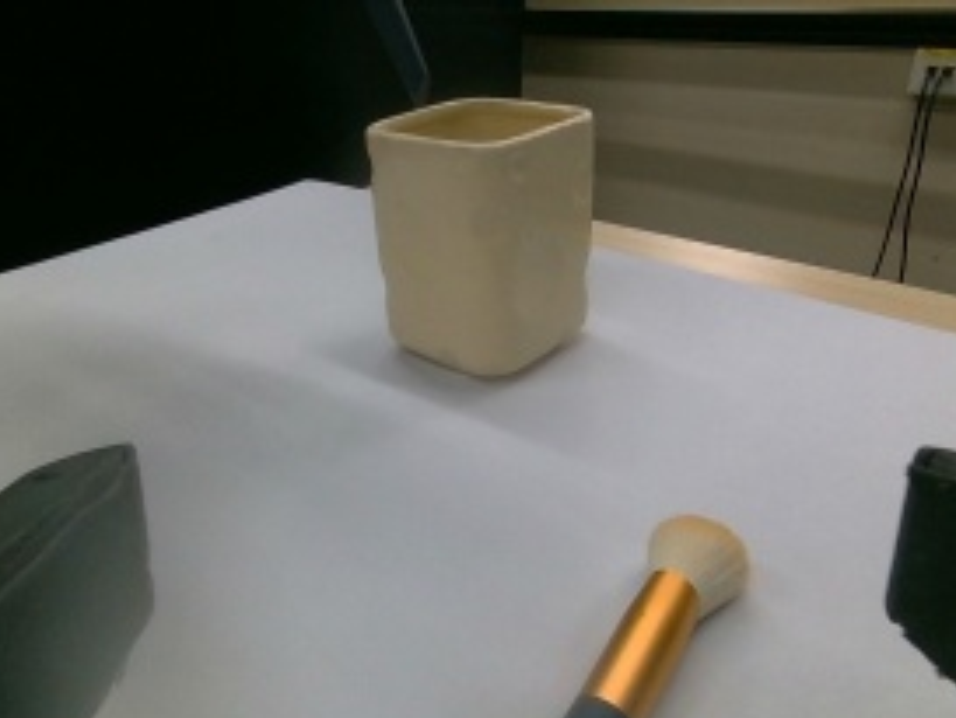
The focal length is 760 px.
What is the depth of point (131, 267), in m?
0.518
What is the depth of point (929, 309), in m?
0.432
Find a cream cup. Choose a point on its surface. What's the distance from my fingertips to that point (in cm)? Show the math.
Where the fingertips would meet: pixel (507, 477), depth ≈ 11.2 cm
Cream cup: pixel (485, 229), depth ≈ 30.9 cm
Forward = object depth − fingertip depth = 30.9 − 11.2 = 19.7 cm
Right of the fingertips ≈ 0.7 cm
Down from the fingertips ≈ -8.6 cm
Straight-line distance = √(forward² + right² + down²) = √(19.7² + 0.7² + (-8.6)²) = 21.5 cm
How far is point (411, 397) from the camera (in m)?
0.346
